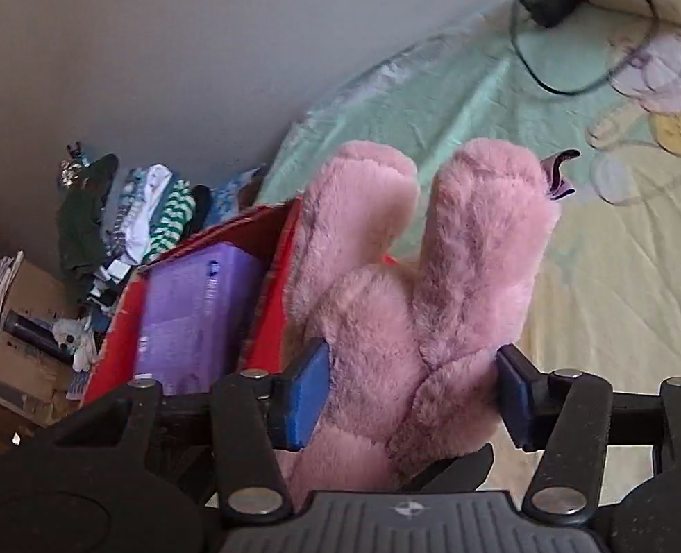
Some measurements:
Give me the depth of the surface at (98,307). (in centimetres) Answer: About 85.7cm
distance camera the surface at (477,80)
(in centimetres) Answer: About 44.9cm
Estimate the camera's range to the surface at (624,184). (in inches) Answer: About 11.0in
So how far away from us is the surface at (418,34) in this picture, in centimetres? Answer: About 57.8cm
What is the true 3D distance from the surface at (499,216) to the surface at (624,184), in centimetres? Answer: About 21.2cm
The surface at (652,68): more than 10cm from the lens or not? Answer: Yes
